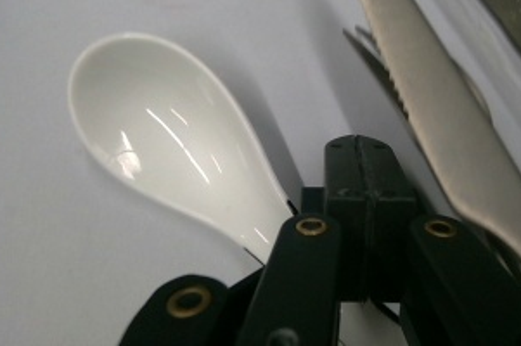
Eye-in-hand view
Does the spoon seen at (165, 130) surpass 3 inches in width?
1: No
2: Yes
1
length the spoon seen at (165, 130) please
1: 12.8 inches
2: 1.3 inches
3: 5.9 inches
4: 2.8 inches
4
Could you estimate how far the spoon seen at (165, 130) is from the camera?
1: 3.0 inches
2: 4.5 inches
2
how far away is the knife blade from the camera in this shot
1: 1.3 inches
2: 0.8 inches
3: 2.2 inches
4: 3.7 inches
4
